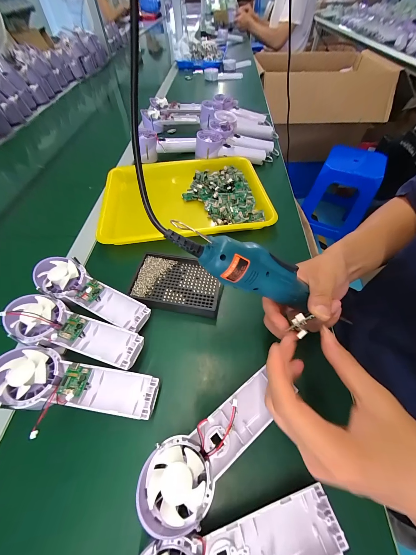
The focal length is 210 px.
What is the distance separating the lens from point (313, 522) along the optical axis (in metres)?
0.186

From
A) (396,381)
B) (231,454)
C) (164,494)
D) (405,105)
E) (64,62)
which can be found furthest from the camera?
(405,105)

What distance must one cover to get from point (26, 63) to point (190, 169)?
0.799 metres

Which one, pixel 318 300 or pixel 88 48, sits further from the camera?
pixel 88 48

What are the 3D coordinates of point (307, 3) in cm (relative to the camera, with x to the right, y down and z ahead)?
(72.8, -200.0, 156.7)

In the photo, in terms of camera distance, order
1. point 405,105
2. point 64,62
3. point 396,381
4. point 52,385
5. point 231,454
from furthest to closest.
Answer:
1. point 405,105
2. point 64,62
3. point 396,381
4. point 52,385
5. point 231,454

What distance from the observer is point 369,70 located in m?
1.082

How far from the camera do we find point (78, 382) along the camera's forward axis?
243 mm

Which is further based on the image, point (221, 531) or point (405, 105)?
point (405, 105)

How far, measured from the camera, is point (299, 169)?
1384mm

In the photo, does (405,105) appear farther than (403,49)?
Yes

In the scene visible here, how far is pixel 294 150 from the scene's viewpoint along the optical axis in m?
1.290

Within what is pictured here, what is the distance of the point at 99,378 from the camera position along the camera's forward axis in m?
0.253

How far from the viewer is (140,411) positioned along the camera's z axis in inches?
9.02

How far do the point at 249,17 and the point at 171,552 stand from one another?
244.3 cm

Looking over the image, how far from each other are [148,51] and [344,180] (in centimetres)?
191.5

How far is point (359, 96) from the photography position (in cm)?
108.5

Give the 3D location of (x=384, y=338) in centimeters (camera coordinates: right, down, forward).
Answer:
(24.7, 8.5, 30.0)

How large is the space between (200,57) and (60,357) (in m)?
1.396

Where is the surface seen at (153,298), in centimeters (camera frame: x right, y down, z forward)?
(-8.2, 3.1, 32.1)

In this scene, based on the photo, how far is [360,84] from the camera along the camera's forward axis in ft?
3.521

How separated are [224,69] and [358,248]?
1.168 m

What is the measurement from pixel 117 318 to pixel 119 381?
0.085 m
